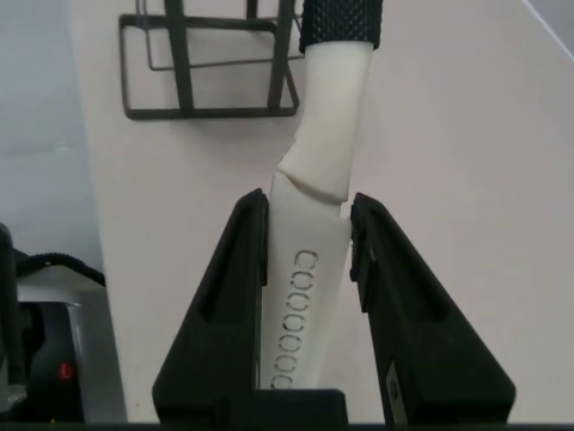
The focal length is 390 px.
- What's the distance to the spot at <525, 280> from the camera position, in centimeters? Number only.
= 28.0
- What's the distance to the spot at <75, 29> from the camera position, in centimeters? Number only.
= 33.1
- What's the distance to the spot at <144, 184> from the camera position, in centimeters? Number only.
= 27.4
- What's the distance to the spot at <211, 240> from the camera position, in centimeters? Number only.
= 26.3
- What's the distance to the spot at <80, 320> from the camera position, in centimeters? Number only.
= 76.9
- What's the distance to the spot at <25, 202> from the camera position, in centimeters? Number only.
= 110.1
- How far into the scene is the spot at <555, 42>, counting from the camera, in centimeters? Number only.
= 40.9
